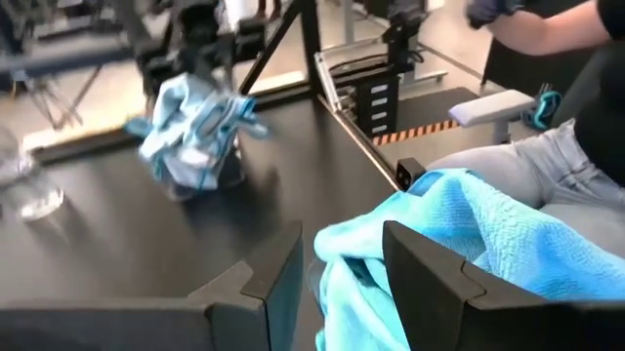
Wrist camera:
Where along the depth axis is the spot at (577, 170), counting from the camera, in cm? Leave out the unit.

68.9

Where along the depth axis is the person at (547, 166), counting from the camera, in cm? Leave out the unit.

73.5

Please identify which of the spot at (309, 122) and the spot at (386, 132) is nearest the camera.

spot at (309, 122)

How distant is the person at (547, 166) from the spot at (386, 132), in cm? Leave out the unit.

41.7

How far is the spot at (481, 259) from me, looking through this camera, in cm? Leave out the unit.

15.5

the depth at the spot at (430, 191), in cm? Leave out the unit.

19.5

